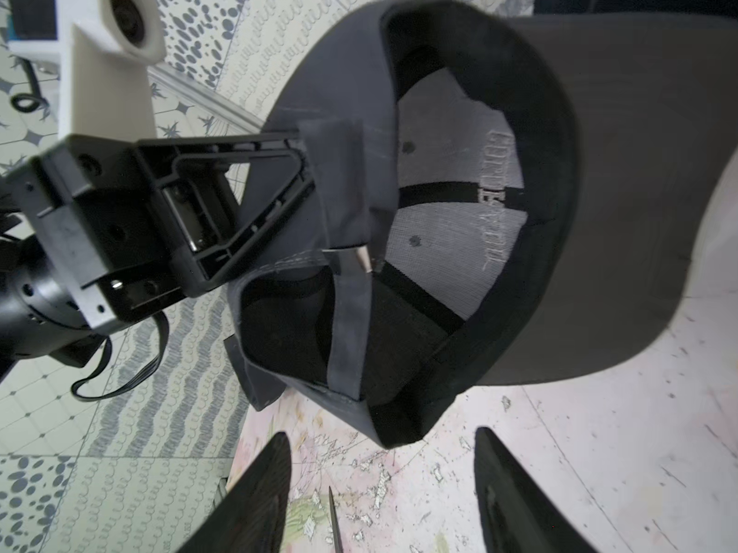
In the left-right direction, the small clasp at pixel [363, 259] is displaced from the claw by 7 mm left.
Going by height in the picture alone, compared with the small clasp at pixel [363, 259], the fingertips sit lower.
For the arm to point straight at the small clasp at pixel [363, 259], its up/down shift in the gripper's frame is 34 mm up.
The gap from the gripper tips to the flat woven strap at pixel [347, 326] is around 57 mm.
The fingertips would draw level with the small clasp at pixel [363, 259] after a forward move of 54 mm.
